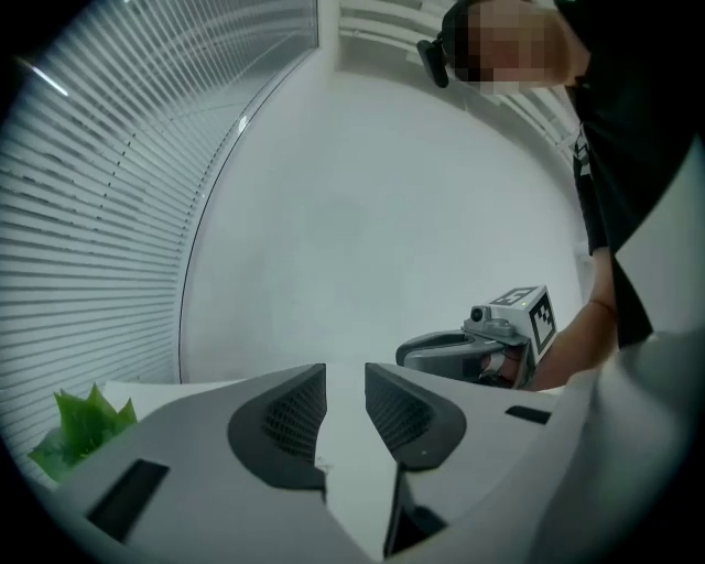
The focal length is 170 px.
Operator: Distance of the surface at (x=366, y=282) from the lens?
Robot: 0.730 m
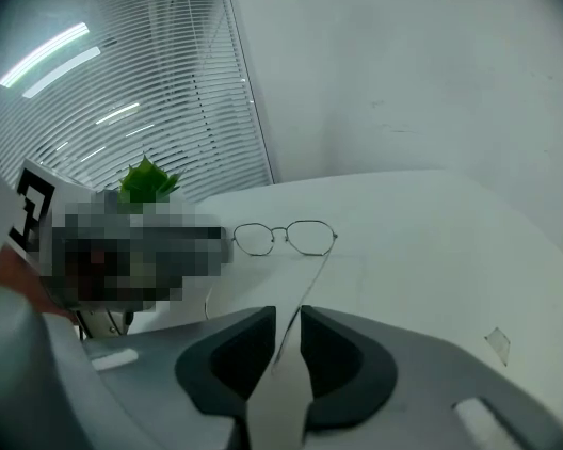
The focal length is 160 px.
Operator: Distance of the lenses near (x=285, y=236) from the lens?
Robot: 0.260 m
